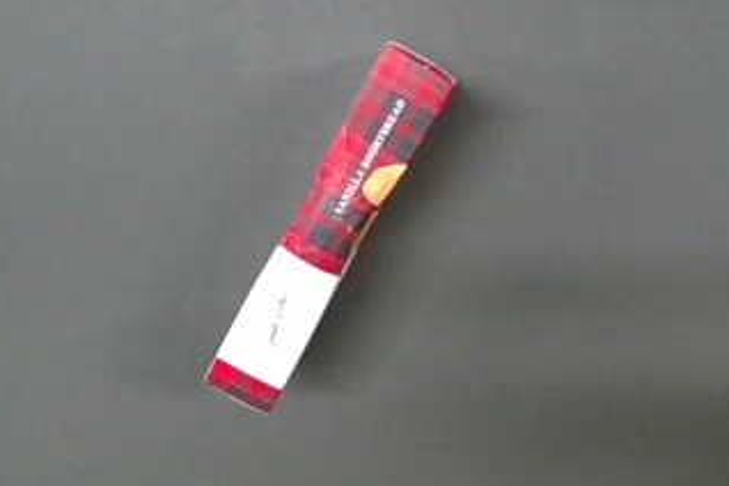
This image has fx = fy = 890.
At full length, the red snack box seen at (335, 225) measures close to 0.221 m.
The red snack box seen at (335, 225) sits 0.472 m from the camera.
